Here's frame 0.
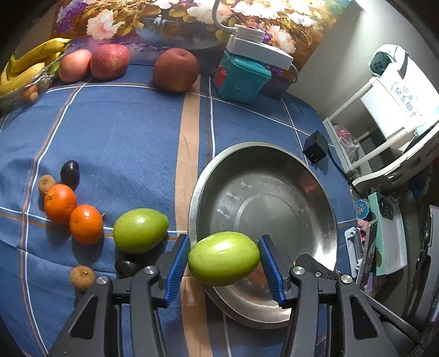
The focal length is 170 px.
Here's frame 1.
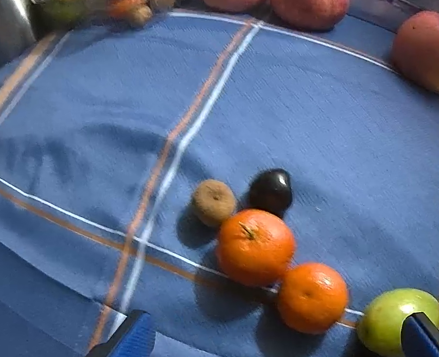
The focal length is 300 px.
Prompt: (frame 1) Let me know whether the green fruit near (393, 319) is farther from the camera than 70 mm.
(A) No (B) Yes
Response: (B)

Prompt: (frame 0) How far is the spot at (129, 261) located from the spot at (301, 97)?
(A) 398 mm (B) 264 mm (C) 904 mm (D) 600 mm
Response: (D)

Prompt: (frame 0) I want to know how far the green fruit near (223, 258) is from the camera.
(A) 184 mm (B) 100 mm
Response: (B)

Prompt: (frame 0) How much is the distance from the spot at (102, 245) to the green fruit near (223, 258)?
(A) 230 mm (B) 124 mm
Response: (B)

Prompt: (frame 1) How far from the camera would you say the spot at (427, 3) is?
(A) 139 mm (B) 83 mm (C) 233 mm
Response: (C)

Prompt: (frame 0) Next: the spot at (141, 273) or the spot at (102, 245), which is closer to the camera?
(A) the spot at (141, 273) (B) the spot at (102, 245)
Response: (A)

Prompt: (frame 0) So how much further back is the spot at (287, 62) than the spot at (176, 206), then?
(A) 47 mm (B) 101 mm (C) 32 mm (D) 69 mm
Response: (A)

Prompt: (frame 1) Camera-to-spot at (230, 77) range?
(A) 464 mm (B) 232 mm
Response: (B)

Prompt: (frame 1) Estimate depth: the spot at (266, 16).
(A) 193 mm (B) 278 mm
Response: (B)

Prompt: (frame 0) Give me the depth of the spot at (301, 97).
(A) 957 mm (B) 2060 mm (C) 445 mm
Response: (C)

